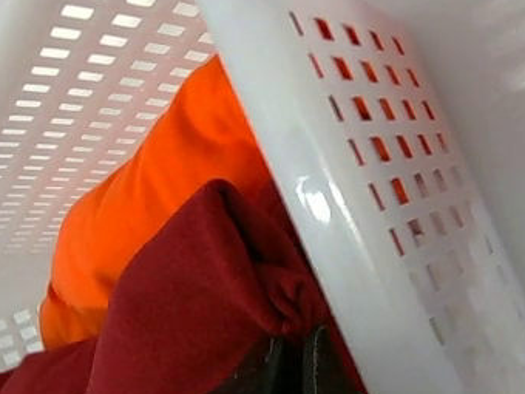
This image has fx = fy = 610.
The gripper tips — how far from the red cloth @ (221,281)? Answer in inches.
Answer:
Around 0.9 inches to the red cloth @ (221,281).
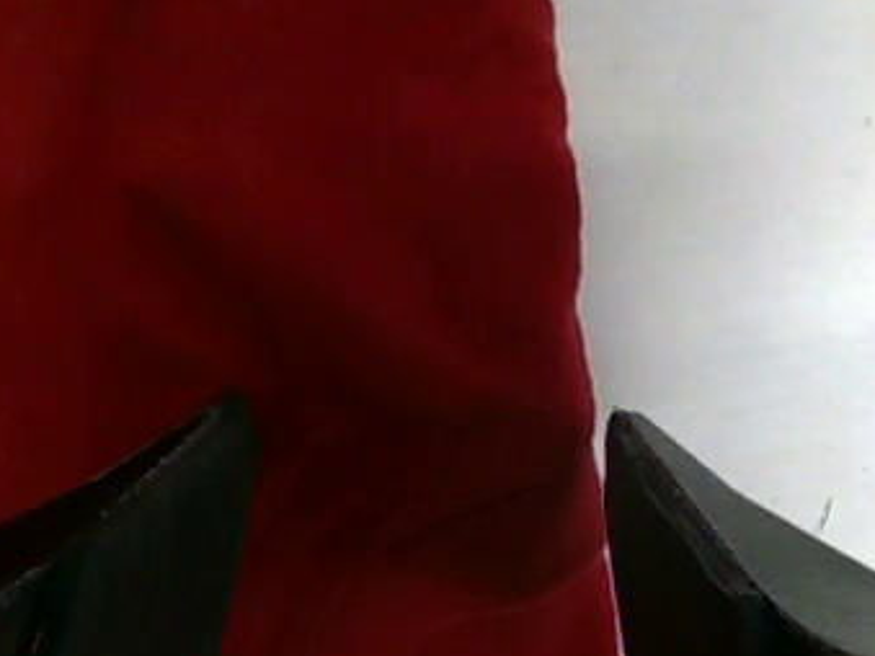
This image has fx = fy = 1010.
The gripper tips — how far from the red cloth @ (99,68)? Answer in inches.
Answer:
Around 2.6 inches to the red cloth @ (99,68).
